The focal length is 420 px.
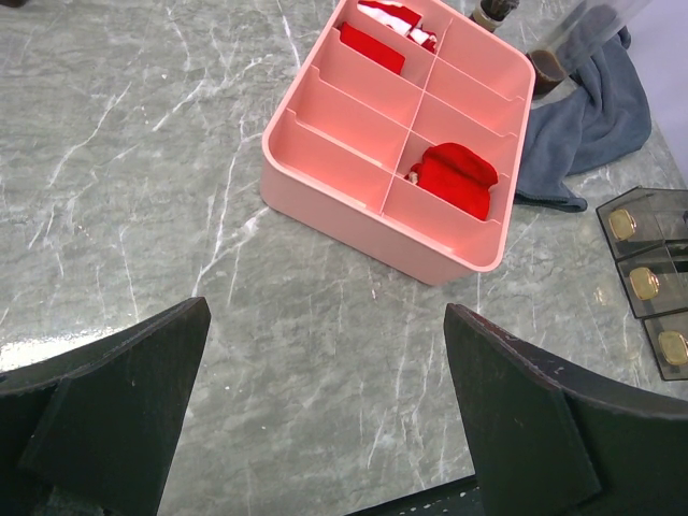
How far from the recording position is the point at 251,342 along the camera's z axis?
36.5 cm

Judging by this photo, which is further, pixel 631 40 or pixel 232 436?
pixel 631 40

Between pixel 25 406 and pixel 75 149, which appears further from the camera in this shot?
pixel 75 149

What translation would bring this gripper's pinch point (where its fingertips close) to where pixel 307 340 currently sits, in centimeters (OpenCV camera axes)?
(-2.5, 5.4, 23.3)

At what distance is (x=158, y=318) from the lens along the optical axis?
12.1 cm

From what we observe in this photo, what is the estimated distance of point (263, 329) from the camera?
1.221 feet

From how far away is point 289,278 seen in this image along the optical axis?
396 mm

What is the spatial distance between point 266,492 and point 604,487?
0.32 m

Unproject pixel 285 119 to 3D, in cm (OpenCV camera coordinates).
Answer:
(-5.0, -12.4, 36.9)

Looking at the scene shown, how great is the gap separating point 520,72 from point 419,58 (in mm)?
130

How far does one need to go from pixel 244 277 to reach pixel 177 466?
6.26 inches

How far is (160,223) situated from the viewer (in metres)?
0.37

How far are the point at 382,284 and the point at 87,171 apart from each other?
0.950 ft

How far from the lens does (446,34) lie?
1.638 ft

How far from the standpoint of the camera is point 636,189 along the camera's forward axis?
0.53 m

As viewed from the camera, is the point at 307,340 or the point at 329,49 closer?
the point at 307,340

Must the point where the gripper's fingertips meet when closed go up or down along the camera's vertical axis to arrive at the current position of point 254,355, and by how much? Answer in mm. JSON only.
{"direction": "down", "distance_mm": 64}

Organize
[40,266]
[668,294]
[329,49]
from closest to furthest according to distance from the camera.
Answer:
[40,266] < [329,49] < [668,294]

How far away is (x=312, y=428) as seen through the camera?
0.36 metres

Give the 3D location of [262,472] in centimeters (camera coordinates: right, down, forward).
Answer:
(-6.4, 17.0, 33.5)

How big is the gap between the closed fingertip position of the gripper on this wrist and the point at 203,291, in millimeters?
245

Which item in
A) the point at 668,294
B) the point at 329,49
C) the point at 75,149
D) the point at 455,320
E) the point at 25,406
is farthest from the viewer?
the point at 668,294

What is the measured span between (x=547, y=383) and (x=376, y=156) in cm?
41.0

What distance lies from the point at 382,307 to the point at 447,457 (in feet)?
0.50

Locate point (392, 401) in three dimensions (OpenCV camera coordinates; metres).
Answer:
(0.047, 0.131, 0.390)

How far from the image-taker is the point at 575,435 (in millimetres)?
65

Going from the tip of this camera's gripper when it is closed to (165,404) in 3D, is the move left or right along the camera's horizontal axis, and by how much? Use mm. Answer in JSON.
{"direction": "left", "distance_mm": 43}
